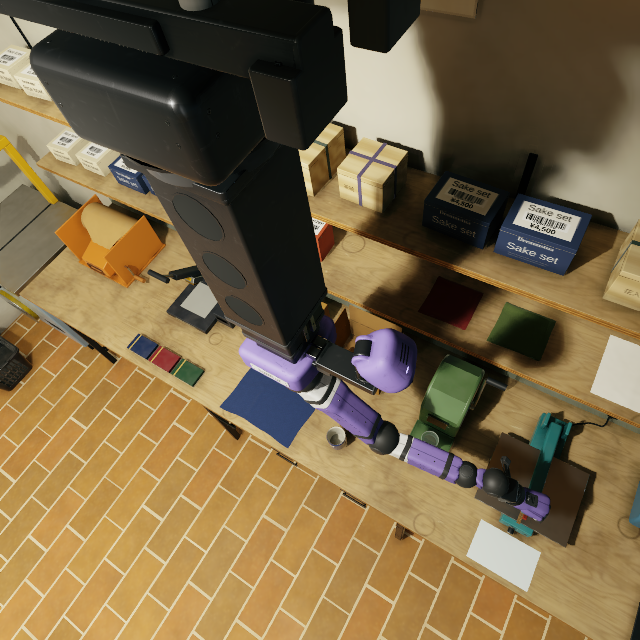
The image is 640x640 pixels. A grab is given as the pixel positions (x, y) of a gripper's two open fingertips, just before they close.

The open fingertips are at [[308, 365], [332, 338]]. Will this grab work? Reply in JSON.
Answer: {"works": true}

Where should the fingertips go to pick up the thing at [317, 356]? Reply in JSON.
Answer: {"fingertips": [[308, 364], [331, 337]]}

